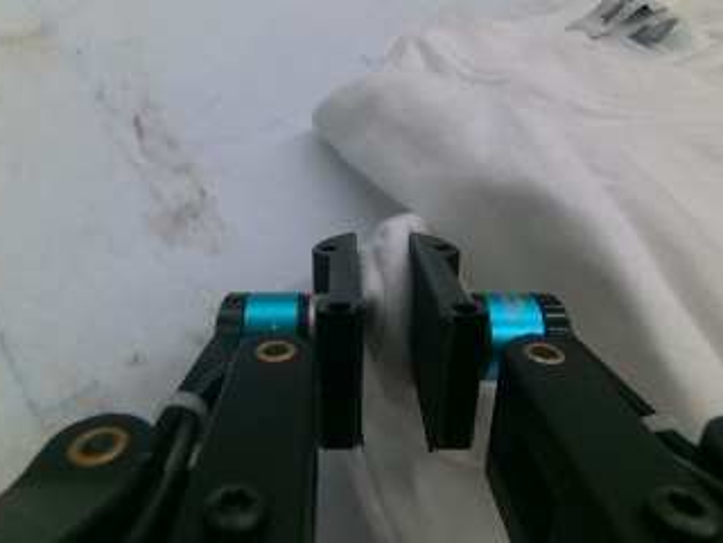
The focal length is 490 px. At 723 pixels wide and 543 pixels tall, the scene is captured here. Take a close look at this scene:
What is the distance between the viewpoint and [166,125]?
0.152m

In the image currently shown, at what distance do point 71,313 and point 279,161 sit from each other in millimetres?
72

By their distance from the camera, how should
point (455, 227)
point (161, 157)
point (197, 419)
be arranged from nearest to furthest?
point (197, 419) < point (455, 227) < point (161, 157)

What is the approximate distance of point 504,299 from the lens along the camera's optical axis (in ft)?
0.292

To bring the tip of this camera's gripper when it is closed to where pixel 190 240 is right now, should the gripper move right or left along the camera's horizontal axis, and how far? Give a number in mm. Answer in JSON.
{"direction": "left", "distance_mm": 51}

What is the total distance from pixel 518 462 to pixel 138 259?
4.04 inches

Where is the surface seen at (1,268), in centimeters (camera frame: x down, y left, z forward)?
(-0.1, 9.1, 11.9)

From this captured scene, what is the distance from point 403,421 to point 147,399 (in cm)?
5.7

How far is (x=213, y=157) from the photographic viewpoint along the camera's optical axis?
14.8 cm

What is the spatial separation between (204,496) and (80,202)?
113mm

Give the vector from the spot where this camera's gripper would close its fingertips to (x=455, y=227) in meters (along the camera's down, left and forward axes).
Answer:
(-0.019, -0.019, 0.011)

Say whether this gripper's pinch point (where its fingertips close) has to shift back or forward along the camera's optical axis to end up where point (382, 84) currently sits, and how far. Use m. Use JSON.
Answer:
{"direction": "forward", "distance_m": 0.027}

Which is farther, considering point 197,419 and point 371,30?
point 371,30

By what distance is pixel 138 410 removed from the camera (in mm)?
107

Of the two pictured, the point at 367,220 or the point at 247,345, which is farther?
the point at 367,220

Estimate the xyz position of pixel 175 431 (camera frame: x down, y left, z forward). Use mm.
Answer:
(21, 24, 62)

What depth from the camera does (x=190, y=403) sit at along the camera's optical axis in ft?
0.219

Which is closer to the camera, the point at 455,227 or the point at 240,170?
the point at 455,227

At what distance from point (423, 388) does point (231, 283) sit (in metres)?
0.060

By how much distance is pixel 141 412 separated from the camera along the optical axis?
0.107m

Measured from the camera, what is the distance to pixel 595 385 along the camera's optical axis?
6.8 cm

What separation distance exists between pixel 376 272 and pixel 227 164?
0.229ft

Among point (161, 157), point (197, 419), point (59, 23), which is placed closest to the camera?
point (197, 419)

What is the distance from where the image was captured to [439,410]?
0.278ft

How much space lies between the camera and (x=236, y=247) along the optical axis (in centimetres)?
13.2

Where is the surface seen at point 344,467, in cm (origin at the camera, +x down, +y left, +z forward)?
(3.7, 0.3, 9.2)

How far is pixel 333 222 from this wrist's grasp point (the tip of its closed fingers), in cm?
3.6
